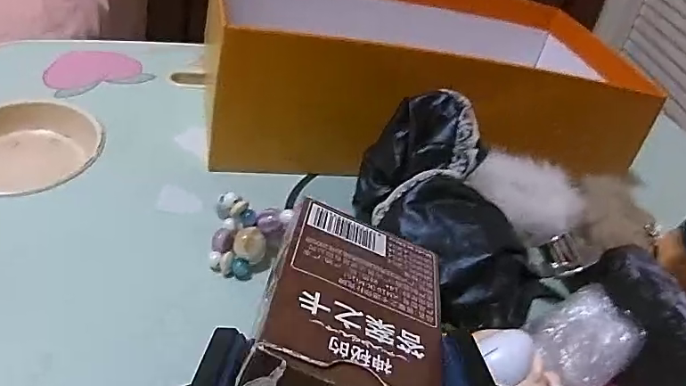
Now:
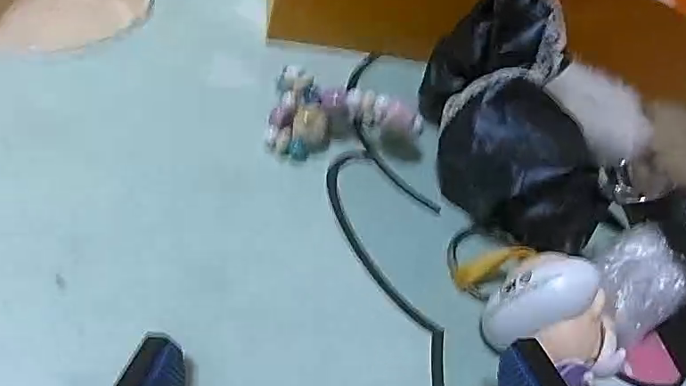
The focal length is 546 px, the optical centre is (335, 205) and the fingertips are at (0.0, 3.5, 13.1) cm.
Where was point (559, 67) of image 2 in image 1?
[475, 161]
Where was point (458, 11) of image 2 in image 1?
[382, 120]
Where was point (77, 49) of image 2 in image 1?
[37, 189]
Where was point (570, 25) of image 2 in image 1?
[484, 119]
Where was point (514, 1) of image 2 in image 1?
[427, 105]
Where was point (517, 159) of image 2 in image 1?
[441, 252]
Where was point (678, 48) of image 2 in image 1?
[607, 117]
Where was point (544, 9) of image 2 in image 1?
[456, 108]
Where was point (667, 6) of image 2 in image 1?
[591, 80]
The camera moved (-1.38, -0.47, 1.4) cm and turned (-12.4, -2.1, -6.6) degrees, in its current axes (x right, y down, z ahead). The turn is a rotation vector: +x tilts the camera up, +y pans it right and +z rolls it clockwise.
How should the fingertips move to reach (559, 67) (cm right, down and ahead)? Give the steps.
In image 1: (475, 161)
Lens distortion: too large to triangulate
Estimated depth: about 16.9 cm
Right of the camera: about 7.6 cm
Down from the camera: about -4.7 cm
From the fingertips = (right, down, depth) - fingertips = (7.6, -4.7, 16.9) - (0.0, 3.5, 13.1) = (7.6, -8.2, 3.8) cm
Between the fingers? no
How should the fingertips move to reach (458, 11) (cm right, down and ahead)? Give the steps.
In image 1: (382, 120)
Lens distortion: too large to triangulate
Estimated depth: about 20.3 cm
Right of the camera: about 4.9 cm
Down from the camera: about -7.7 cm
From the fingertips = (right, down, depth) - fingertips = (4.9, -7.7, 20.3) - (0.0, 3.5, 13.1) = (4.9, -11.2, 7.2) cm
Between the fingers? no
